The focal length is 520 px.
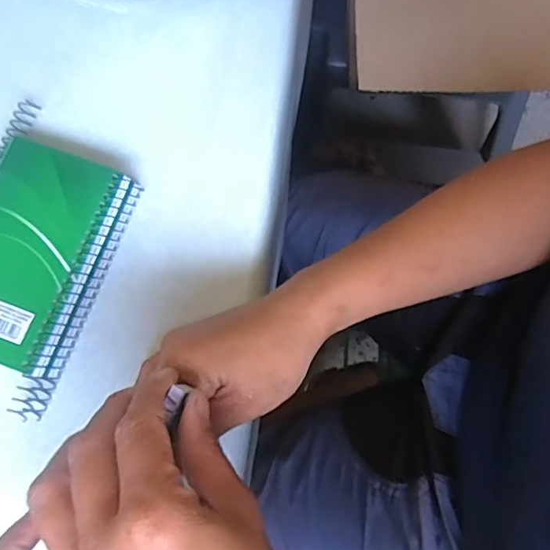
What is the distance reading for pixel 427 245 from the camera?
0.292 meters

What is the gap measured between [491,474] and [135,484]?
0.222 metres

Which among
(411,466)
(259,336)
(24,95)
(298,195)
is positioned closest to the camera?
(259,336)

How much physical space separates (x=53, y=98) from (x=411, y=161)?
2.420 ft

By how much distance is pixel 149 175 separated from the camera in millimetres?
354

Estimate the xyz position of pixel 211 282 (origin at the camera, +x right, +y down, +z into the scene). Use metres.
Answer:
(-0.038, 0.003, 0.339)

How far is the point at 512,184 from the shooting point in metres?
0.290

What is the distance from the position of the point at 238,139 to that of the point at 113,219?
9.6cm

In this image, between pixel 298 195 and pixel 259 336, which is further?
pixel 298 195

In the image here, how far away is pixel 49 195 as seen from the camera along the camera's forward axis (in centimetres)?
34.0

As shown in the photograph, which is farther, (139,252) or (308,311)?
(139,252)

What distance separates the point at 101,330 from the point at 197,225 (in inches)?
3.43

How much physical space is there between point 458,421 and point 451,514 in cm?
6.8

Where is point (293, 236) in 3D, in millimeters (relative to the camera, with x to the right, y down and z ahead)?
(22, -41, 522)

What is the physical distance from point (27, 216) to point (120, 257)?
0.195ft

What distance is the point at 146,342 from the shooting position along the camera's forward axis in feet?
1.099

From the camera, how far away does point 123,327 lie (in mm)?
338

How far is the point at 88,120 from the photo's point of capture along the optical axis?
0.365 meters

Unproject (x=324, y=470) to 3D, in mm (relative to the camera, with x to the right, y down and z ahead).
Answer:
(47, 168, 464)

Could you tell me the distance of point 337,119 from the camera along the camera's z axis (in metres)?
0.915

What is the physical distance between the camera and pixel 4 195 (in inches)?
13.55

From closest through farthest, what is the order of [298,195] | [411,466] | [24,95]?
1. [24,95]
2. [411,466]
3. [298,195]

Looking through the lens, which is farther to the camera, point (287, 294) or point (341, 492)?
point (341, 492)
